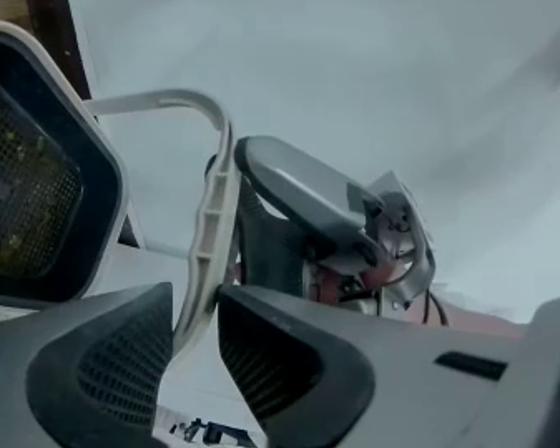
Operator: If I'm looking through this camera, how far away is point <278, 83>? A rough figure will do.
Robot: Looks like 27 centimeters.
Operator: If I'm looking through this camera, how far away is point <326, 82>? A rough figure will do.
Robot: Looks like 27 centimeters.
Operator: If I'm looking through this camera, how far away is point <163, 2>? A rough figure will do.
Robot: Looks like 19 centimeters.
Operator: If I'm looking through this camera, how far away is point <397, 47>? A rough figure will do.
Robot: Looks like 25 centimeters.
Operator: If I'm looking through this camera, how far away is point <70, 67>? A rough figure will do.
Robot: Looks like 22 centimeters.
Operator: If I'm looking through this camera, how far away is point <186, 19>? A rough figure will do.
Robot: Looks like 21 centimeters.
